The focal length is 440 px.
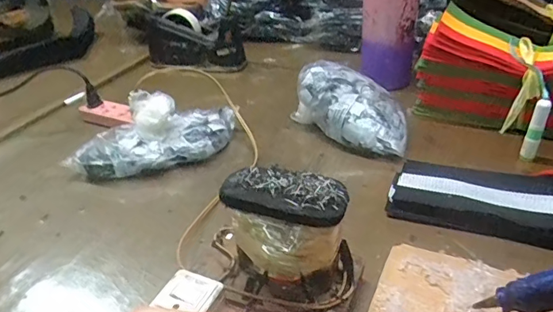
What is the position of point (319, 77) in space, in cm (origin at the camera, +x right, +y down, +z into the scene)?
(6.4, -11.6, 64.9)

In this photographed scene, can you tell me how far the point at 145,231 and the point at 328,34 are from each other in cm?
63.3

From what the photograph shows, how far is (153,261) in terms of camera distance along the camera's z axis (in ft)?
1.55

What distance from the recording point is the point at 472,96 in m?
0.65

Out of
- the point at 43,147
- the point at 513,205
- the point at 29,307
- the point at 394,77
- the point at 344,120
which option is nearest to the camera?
the point at 29,307

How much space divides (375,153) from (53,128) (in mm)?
530

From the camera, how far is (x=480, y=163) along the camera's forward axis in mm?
626

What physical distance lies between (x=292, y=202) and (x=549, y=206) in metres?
0.30

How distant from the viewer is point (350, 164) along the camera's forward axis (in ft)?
2.07

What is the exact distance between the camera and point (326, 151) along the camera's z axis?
0.65 meters

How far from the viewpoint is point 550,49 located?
0.60 meters

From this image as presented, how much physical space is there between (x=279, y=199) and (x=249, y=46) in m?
0.81

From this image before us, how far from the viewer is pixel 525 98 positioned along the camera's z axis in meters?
0.55

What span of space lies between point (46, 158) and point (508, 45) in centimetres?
68.7

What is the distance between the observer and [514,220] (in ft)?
1.53

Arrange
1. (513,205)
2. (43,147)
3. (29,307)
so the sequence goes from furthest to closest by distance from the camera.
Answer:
(43,147), (513,205), (29,307)

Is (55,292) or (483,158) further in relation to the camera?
(483,158)

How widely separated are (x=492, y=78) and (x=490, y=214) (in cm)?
23.7

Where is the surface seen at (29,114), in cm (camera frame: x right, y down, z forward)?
(-44.5, -7.5, 79.3)

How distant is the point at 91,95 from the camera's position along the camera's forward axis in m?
0.76

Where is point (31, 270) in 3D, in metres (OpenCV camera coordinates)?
(-0.260, 0.122, 0.467)

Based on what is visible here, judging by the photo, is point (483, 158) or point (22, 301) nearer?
point (22, 301)

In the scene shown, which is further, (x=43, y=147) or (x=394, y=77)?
(x=394, y=77)
